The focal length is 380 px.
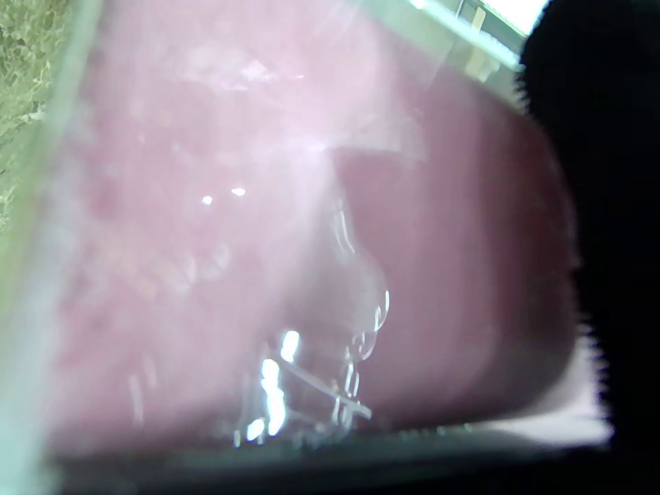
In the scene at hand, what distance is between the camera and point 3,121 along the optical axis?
22.4cm

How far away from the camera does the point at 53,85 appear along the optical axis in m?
0.249

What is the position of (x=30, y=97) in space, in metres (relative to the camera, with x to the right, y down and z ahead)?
(-0.196, -0.098, 0.234)

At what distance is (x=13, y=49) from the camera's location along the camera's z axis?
0.656ft

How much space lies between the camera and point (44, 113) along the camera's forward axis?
0.841 feet

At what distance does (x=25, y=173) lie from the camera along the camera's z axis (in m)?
0.274

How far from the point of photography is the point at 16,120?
234mm

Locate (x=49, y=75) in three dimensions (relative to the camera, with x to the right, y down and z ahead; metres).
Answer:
(-0.188, -0.116, 0.240)

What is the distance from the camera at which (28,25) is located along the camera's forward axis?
20.0 centimetres

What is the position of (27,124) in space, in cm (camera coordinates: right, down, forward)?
(-20.9, -8.6, 24.8)

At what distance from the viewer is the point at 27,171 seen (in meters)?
0.274

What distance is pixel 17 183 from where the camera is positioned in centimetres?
27.3
